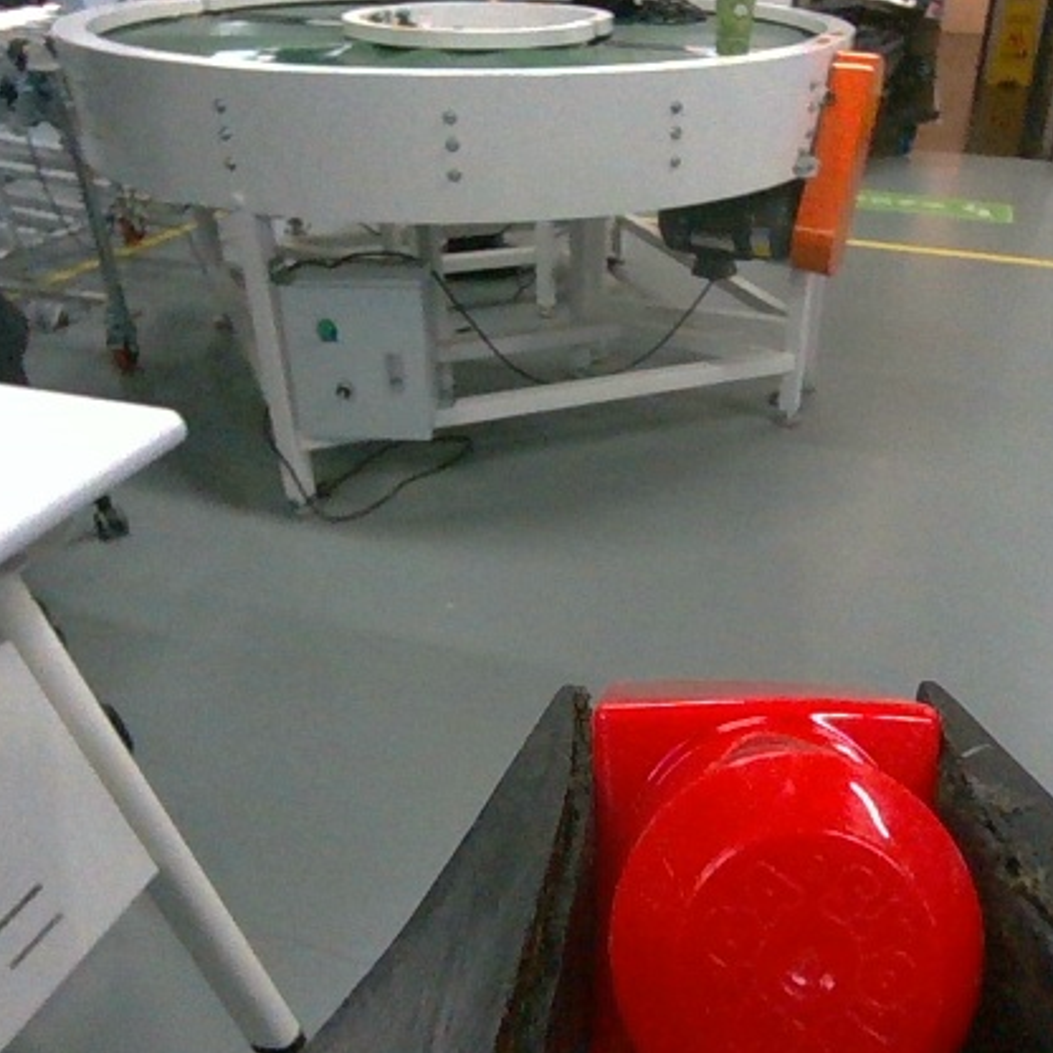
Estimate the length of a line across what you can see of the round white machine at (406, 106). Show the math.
Physical size ≈ 135.3 cm
Endpoints: (77, 106), (818, 106)
Apparent size = 818 - 77 = 741 px
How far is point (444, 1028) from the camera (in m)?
0.062
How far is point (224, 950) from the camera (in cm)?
95.9
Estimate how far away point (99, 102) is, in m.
1.746
